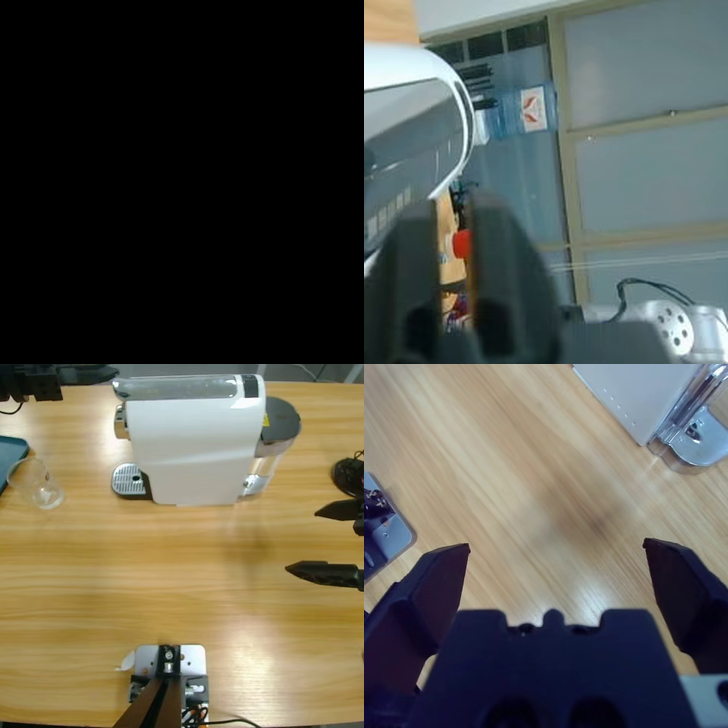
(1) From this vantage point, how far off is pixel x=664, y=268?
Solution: Around 8.5 feet
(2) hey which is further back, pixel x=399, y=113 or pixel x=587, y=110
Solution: Pixel x=587, y=110
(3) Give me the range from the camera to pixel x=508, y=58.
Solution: Around 7.7 feet
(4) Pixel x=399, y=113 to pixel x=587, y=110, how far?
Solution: Around 7.4 feet
